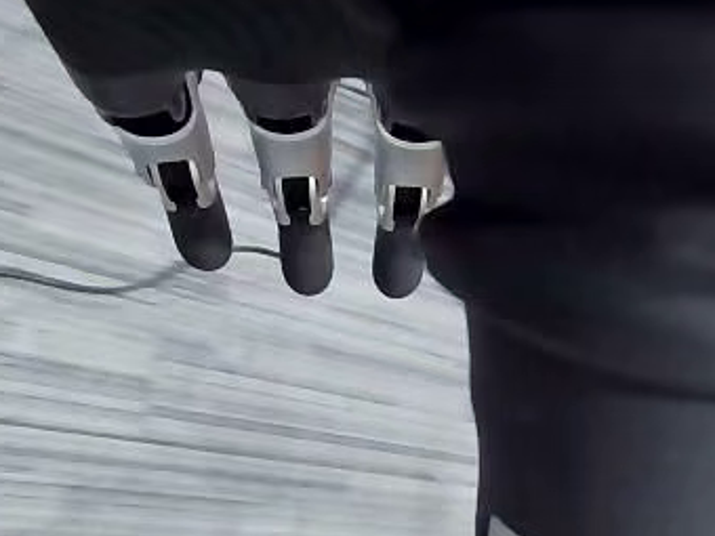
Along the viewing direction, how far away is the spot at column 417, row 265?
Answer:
7.3 in
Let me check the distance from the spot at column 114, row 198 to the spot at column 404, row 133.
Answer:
20.1 in
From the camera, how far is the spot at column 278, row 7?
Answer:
2.9 in
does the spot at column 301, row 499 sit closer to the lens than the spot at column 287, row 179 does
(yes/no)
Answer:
no
